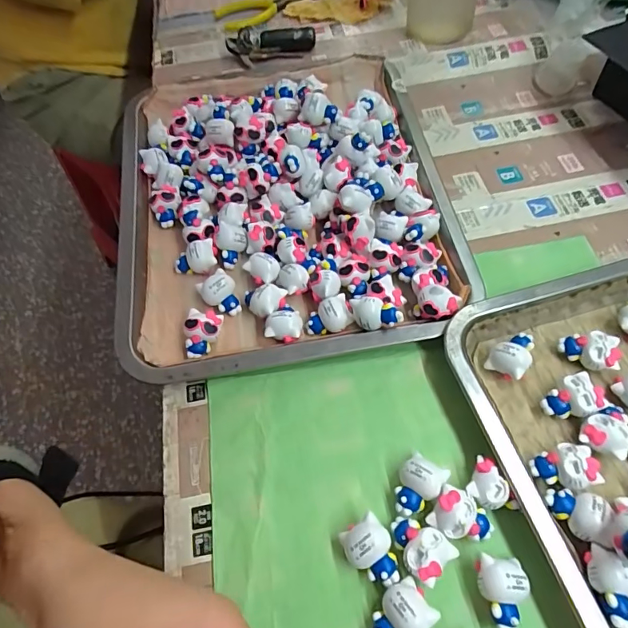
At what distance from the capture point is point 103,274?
142.3 centimetres

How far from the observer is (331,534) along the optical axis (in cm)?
27.1

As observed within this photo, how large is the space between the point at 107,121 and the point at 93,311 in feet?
2.274

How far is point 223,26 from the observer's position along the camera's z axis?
21.20 inches

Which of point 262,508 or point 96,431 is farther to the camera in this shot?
point 96,431

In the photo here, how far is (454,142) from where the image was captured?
1.456 ft

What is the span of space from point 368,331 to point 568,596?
0.180 m

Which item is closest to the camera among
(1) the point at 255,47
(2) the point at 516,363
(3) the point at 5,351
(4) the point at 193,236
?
(2) the point at 516,363

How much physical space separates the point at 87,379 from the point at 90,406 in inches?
2.97

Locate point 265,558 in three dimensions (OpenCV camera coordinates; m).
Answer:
(-0.027, 0.138, 0.266)

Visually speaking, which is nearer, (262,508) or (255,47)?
(262,508)

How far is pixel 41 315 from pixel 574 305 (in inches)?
55.58

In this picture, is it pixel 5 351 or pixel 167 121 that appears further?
pixel 5 351

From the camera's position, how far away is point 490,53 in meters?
0.477

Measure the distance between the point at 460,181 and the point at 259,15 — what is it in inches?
13.30

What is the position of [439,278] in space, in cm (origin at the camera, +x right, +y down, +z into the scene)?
(9.0, -2.5, 33.4)

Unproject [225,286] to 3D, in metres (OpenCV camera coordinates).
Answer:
(-0.065, -0.020, 0.344)

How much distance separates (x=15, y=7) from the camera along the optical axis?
703 millimetres

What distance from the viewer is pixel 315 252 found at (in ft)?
1.183

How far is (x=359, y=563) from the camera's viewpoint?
9.79 inches

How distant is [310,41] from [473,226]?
10.90 inches

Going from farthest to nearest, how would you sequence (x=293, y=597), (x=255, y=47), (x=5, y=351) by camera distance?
(x=5, y=351) → (x=255, y=47) → (x=293, y=597)

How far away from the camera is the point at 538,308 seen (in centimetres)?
32.4
